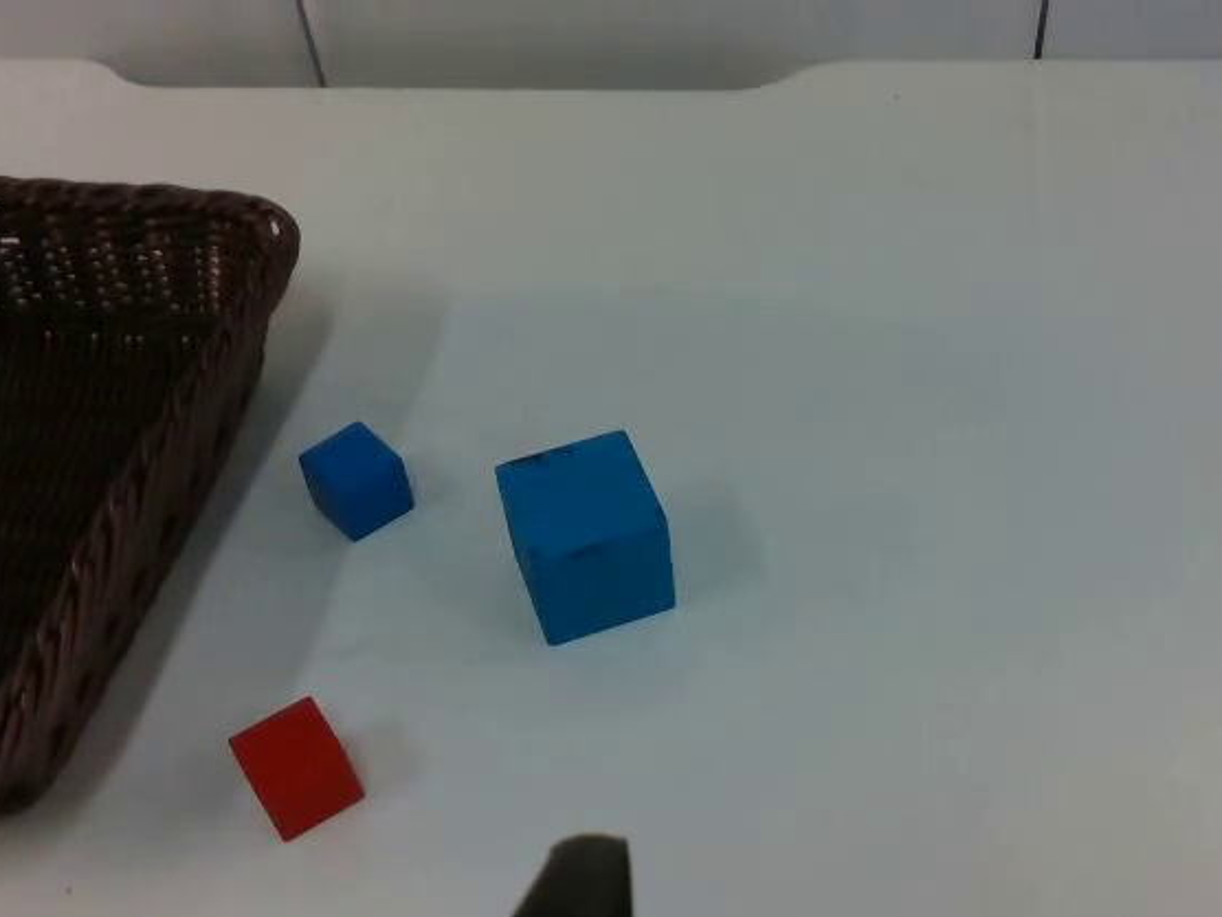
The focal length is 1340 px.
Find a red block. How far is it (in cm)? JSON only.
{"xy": [297, 766], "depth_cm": 43.1}
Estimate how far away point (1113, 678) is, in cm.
46.5
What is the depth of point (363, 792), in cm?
45.0
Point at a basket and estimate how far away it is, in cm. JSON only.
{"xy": [119, 396], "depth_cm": 57.0}
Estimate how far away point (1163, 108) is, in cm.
68.5
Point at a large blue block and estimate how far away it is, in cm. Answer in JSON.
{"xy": [585, 535], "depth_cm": 45.4}
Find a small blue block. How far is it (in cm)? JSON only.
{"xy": [354, 482], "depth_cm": 50.9}
